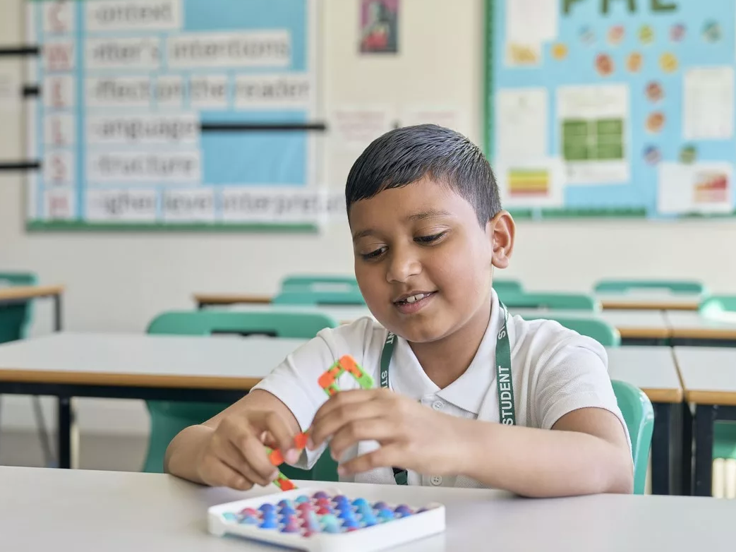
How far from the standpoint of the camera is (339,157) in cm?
455

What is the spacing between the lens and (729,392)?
156 centimetres

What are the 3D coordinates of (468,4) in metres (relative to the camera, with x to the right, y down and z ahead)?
(0.44, -1.18, 4.43)

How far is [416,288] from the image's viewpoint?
1.05 metres

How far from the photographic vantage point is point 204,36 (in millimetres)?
4636

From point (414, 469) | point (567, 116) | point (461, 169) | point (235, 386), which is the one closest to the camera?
point (414, 469)

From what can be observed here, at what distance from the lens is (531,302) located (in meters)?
2.95

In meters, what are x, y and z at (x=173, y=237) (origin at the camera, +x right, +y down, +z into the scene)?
(-0.92, -0.18, 4.72)

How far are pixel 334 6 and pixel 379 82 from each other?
0.40m

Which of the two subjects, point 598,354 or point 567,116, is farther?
point 567,116

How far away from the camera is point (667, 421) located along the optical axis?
1.62 m

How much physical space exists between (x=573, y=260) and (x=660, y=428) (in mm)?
2831

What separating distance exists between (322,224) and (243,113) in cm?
63

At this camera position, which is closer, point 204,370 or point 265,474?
point 265,474

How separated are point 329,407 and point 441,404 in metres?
0.36

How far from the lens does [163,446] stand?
6.75 feet

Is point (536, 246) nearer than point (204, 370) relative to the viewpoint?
No

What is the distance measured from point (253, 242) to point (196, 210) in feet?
1.04

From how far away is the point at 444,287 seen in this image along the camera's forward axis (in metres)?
1.07

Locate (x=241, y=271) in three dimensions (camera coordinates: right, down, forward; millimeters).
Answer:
(-588, -21, 4658)

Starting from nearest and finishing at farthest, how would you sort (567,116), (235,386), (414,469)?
1. (414,469)
2. (235,386)
3. (567,116)

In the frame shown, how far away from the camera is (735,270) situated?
14.0ft

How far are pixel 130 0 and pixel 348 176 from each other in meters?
3.91
